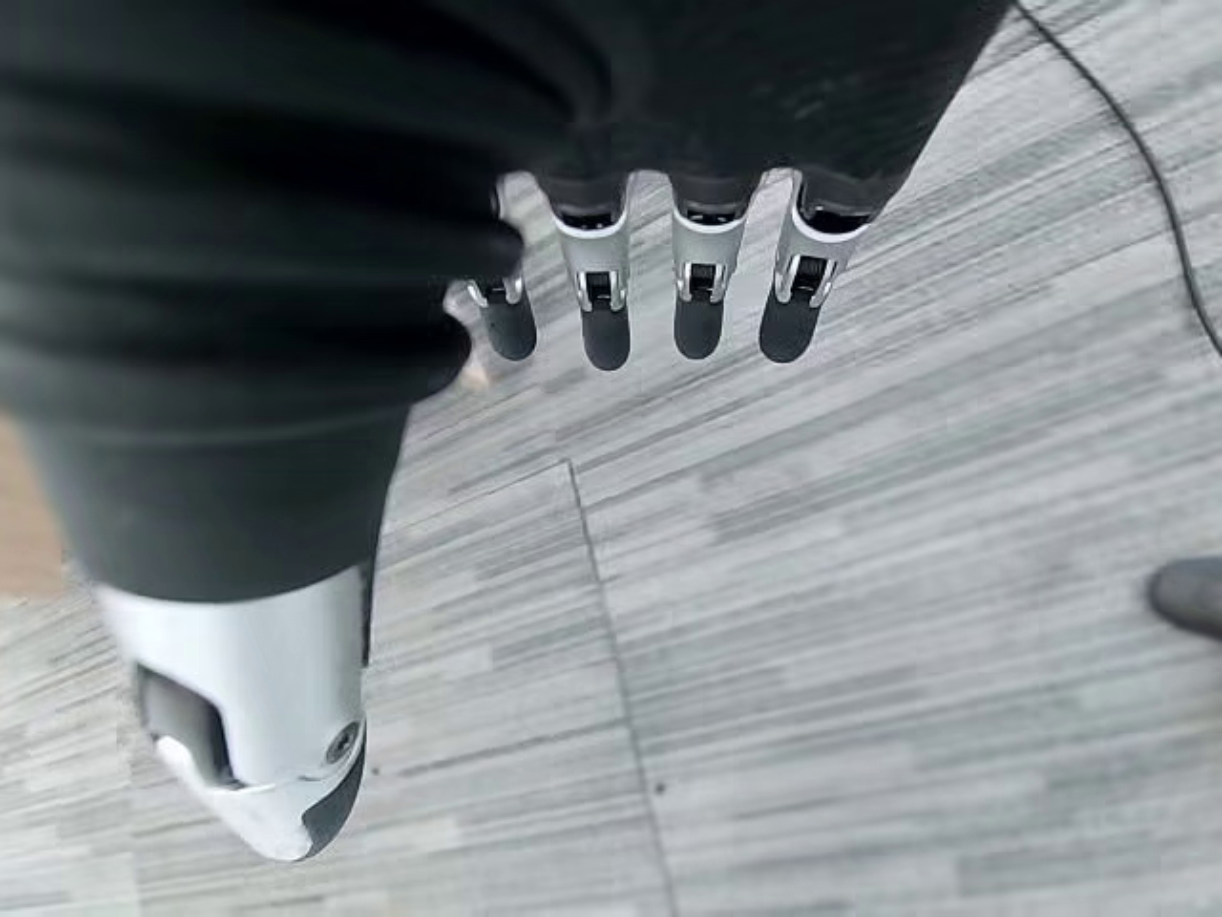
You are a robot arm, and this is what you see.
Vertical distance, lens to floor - 0.669 meters
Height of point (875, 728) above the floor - 0.000 meters
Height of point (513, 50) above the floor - 0.629 meters
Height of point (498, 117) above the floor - 0.625 meters
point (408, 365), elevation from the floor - 0.616 meters
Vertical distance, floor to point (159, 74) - 0.646 meters
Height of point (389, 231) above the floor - 0.627 meters
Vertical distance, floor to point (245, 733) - 0.593 meters
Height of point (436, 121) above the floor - 0.630 meters
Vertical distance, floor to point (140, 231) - 0.642 meters
